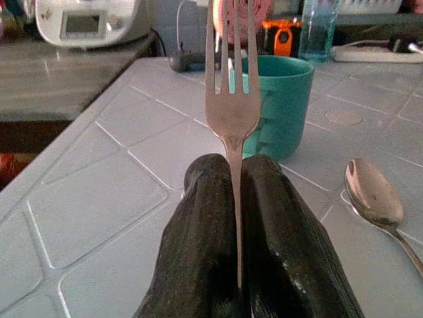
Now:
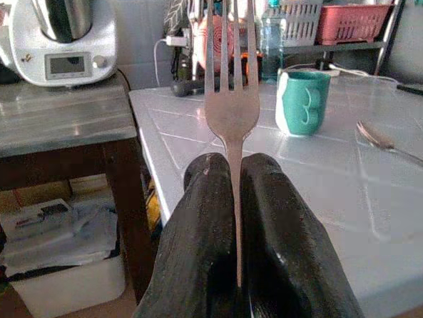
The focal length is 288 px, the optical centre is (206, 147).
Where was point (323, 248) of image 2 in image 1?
on the gripper
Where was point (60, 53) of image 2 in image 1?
[77, 10]
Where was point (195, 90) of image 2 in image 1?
[194, 65]
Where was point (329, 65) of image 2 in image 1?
[410, 45]
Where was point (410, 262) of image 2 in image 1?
out of view
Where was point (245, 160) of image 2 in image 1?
on the gripper
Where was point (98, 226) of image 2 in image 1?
hidden
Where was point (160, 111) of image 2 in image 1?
[134, 88]
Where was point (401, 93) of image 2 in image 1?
out of view
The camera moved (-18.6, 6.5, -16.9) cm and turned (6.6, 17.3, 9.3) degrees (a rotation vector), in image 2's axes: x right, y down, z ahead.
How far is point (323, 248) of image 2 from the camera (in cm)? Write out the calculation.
Same point in image 1: it moves with the camera, so can't triangulate
Depth by eye ≈ 6.0 cm
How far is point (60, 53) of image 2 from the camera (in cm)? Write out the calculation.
Same point in image 1: (77, 10)
Lens distortion: small
Corrected for the turn = (77, 10) rotated by (-6.6, -17.3, -9.3) degrees = (-61, 57)
Parallax in x = -61 - 60 = -121 px
Pixels from centre = -61 - 206 = -267 px
Depth = (focal length * move right - pixels from centre * move ahead) / parallax = (288 * (-18.6) - (-267) * (-16.9)) / (-121) = (-5356.8 - 4512.3) / (-121) = -9869.1 / (-121) = 81.6 cm
